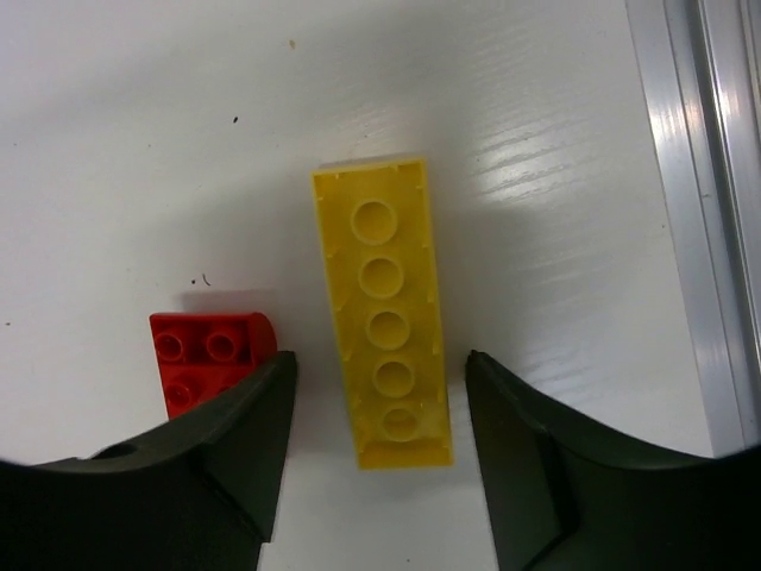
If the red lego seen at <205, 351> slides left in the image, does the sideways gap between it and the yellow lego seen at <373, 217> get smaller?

no

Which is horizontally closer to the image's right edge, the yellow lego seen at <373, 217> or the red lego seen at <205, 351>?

the yellow lego

